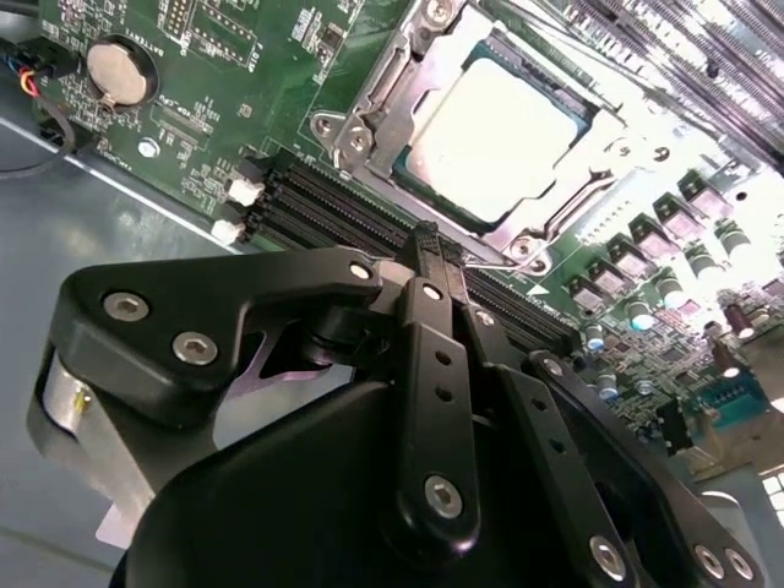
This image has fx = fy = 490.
width across the cpu: 42 millimetres.
the cpu camera depth: 149 millimetres.
